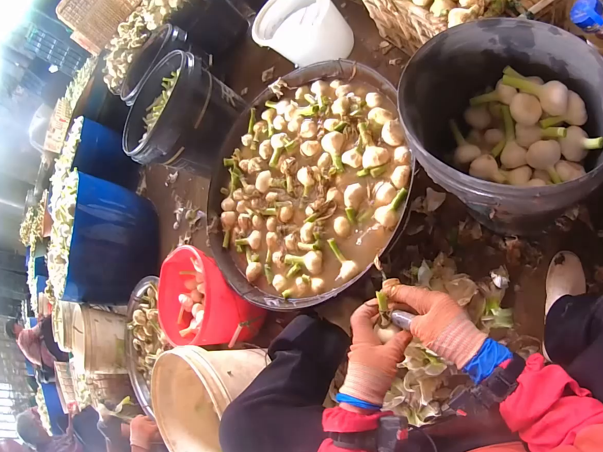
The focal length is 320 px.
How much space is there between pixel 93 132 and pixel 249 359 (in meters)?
1.709

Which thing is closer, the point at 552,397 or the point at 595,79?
the point at 552,397

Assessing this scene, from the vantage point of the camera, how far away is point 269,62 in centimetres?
132.6

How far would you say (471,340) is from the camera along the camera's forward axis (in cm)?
31.7

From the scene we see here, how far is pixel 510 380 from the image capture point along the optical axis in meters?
0.271

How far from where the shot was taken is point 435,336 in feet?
1.111

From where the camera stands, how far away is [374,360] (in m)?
0.363

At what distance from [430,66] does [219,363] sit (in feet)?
2.125

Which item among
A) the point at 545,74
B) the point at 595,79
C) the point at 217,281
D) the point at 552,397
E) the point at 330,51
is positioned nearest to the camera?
the point at 552,397

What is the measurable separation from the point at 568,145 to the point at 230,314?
2.618ft

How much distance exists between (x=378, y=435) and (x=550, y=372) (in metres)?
0.214

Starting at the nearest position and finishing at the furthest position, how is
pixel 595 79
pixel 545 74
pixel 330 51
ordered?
pixel 595 79 < pixel 545 74 < pixel 330 51

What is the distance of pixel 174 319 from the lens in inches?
33.92

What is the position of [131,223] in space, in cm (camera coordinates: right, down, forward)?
(-74.5, -0.5, 124.6)

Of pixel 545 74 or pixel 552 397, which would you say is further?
pixel 545 74

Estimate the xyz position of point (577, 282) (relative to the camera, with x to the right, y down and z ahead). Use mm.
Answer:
(531, 120, 448)

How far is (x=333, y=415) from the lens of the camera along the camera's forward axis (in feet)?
1.124

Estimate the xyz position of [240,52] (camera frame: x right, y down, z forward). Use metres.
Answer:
(-0.340, -0.832, 1.391)

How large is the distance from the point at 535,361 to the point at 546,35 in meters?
0.468

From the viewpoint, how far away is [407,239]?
0.724 m

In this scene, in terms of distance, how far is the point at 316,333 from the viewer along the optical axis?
0.597 m

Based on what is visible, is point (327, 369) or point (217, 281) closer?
point (327, 369)

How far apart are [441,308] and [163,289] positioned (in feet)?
2.598
